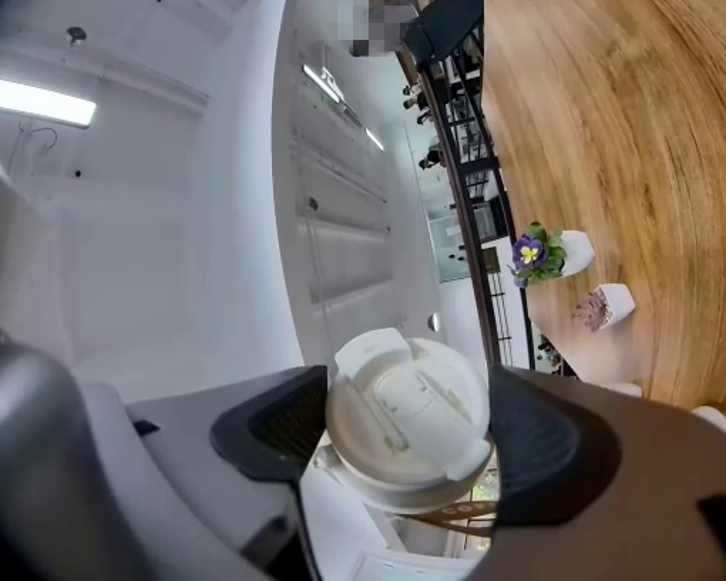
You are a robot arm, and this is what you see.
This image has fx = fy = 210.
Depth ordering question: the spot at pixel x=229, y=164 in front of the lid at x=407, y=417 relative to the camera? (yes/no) no
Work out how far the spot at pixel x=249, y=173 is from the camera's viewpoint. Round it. The camera depth at the spot at pixel x=249, y=173 is 1.5 meters.
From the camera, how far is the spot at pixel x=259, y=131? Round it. The depth of the spot at pixel x=259, y=131 is 1.5 meters.
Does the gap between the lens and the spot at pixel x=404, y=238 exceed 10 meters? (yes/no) no
